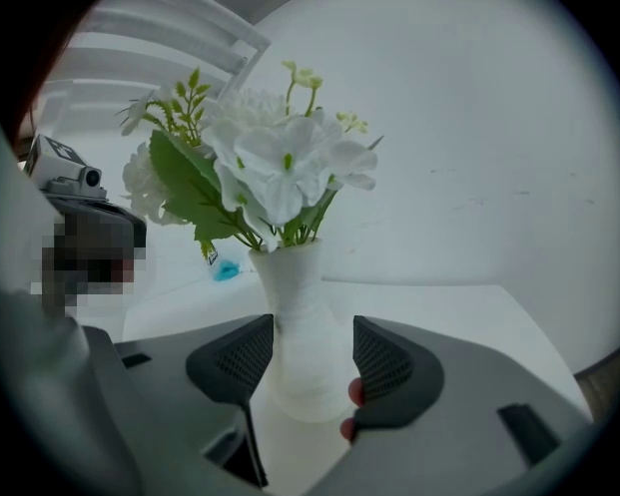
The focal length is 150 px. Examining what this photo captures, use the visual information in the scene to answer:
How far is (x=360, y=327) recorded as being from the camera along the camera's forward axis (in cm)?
9.0

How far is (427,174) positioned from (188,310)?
0.817 meters

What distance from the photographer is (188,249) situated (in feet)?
2.132

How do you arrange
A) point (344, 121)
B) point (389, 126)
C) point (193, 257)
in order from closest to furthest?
point (389, 126)
point (344, 121)
point (193, 257)

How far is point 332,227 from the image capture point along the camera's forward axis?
47.6cm

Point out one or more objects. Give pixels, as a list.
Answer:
- vase [297,331]

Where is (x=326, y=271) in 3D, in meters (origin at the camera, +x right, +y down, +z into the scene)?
(0.060, 0.085, 0.526)

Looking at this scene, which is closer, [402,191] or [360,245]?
[402,191]

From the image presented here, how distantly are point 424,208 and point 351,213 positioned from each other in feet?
0.663

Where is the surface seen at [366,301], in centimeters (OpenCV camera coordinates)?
(14.6, 14.0, 36.3)

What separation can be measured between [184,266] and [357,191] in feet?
2.763

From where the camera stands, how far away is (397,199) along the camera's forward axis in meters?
0.356

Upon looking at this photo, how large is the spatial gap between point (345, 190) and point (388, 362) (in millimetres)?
438

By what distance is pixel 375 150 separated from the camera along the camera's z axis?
35.2 cm

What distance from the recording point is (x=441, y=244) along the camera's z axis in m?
0.318

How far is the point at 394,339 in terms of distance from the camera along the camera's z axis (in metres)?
0.063

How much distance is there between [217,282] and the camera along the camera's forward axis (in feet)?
2.092
